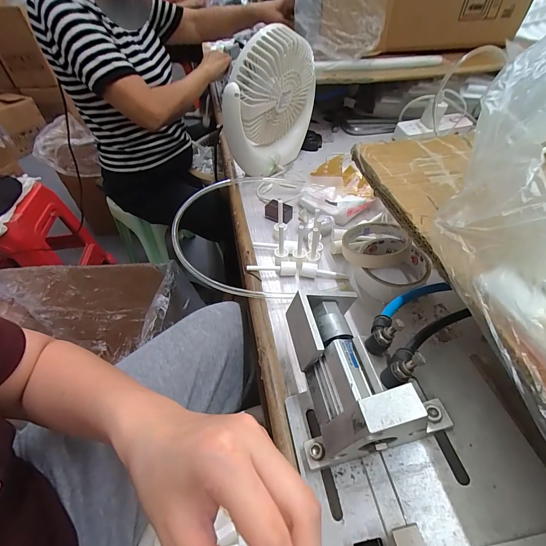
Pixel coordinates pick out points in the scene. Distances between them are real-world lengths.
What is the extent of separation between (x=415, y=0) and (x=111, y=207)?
0.97 meters

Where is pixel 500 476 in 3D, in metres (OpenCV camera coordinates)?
(0.151, 0.135, 0.202)

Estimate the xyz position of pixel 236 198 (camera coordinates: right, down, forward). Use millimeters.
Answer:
(-62, -128, 520)

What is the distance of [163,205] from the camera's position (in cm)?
86.2

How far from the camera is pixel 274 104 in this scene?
1.610 ft

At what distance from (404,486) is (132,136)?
0.88 m

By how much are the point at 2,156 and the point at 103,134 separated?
1.34 m

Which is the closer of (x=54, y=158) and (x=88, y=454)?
(x=88, y=454)

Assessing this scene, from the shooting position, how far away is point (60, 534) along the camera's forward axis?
0.29m

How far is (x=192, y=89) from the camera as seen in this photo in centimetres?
80.9

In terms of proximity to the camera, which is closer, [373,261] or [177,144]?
[373,261]

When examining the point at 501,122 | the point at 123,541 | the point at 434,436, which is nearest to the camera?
the point at 501,122

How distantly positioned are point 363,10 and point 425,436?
2.372 ft

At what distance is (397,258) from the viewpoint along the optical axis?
36.2 cm

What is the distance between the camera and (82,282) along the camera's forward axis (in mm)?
797

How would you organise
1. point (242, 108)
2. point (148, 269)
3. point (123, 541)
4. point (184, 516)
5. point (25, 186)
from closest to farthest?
point (184, 516) < point (123, 541) < point (242, 108) < point (148, 269) < point (25, 186)

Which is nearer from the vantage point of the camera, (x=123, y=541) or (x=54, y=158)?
(x=123, y=541)

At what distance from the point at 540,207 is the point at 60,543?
0.46 m

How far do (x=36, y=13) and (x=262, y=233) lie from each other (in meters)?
0.63

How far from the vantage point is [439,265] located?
215mm

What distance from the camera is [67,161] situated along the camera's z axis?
1.25m

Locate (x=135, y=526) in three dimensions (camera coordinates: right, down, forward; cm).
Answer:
(-15.4, 28.4, 34.2)

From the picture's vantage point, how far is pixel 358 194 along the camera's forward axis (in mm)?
497
